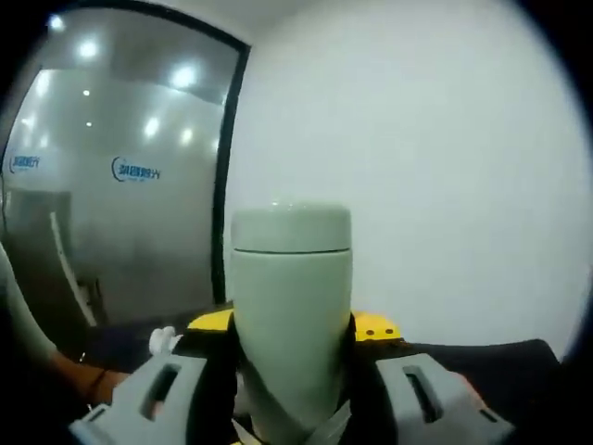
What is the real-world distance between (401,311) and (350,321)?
47.6 cm

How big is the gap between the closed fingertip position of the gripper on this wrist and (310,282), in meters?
0.07

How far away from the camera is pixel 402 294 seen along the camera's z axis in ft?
1.46

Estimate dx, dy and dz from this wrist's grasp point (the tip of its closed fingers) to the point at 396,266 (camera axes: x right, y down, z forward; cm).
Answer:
(25.8, 6.4, 33.5)

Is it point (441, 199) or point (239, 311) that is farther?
point (441, 199)

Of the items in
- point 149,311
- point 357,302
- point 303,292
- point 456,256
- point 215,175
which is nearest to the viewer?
point 303,292

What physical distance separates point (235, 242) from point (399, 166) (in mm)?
519

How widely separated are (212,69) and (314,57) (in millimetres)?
603

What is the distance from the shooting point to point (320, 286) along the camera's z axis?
0.229 ft

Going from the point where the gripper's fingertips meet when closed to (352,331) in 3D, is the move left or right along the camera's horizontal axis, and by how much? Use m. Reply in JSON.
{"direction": "right", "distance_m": 0.017}

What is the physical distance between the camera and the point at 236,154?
2.942 feet

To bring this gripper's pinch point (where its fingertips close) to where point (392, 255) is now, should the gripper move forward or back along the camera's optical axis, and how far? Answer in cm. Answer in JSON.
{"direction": "forward", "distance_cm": 34.3}

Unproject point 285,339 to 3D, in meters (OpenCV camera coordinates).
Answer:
(-0.004, 0.048, 0.069)

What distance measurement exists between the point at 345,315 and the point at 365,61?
78.7cm

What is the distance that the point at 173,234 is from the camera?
754 mm

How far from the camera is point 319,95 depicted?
24.25 inches

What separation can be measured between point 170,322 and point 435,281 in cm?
77.8

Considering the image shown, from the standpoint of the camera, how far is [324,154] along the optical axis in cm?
60.3

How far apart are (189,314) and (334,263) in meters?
0.68

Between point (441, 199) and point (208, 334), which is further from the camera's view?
point (441, 199)

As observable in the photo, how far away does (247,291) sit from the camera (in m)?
0.07

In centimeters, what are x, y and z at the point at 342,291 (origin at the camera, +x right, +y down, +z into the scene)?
(2.0, 2.9, 7.7)

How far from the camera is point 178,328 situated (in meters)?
0.44

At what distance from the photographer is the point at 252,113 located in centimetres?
84.5

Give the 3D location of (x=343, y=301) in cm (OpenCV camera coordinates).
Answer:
(2.1, 3.4, 7.8)

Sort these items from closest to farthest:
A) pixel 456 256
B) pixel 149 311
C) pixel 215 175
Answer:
pixel 456 256 < pixel 149 311 < pixel 215 175

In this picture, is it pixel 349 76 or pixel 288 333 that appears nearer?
pixel 288 333
